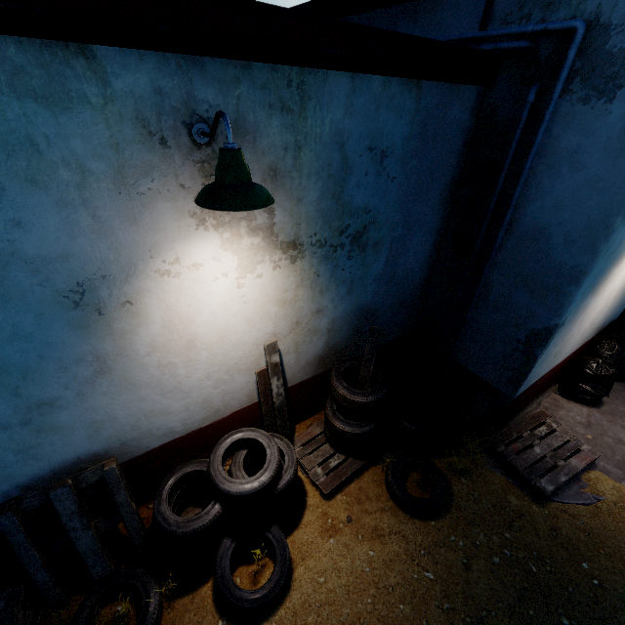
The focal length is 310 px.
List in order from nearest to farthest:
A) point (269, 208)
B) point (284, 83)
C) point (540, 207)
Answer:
point (284, 83), point (269, 208), point (540, 207)

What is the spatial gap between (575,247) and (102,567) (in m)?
5.31

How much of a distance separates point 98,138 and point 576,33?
11.9 ft

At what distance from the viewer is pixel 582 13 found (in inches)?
99.3

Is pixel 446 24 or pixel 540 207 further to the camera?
pixel 446 24

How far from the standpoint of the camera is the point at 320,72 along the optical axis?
2258mm

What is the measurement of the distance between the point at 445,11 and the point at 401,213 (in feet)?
7.15

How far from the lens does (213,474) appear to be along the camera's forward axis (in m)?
2.85

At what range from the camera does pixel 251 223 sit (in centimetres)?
254

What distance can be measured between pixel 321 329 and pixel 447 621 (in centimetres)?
293

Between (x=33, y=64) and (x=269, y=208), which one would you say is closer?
(x=33, y=64)

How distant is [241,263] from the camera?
267cm

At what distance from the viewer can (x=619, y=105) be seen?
250cm

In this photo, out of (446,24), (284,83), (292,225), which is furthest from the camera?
(446,24)

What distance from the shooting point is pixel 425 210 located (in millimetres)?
3676

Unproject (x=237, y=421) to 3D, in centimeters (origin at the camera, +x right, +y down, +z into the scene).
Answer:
(-88, 128, 369)

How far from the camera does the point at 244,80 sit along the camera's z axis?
202 cm

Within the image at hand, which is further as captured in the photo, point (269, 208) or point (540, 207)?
point (540, 207)

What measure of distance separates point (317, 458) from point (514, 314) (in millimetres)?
2911

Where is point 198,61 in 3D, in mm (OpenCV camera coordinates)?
(-671, -1484, 1844)

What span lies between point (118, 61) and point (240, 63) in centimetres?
69

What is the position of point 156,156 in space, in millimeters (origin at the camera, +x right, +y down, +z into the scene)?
(-978, -978, 1962)

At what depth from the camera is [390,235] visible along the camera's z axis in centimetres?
355
